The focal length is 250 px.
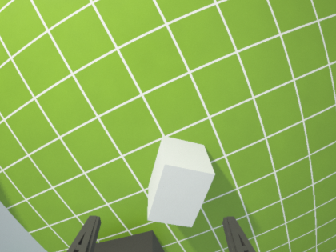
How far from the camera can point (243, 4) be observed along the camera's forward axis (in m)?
0.232

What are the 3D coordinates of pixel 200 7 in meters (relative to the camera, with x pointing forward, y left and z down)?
(0.232, -0.033, -0.118)

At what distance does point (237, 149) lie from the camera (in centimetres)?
29.4

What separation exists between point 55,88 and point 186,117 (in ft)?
0.484

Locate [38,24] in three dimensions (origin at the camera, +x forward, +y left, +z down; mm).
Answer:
(227, 135, -110)

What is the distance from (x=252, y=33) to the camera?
24.4cm

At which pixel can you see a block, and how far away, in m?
[179, 182], 0.233 m

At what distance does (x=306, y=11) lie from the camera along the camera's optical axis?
234 mm

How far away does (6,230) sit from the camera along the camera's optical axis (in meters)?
1.468

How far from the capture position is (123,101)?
26.5cm

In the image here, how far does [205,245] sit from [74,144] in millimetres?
246

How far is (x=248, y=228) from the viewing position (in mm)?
347

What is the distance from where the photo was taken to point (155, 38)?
242 millimetres
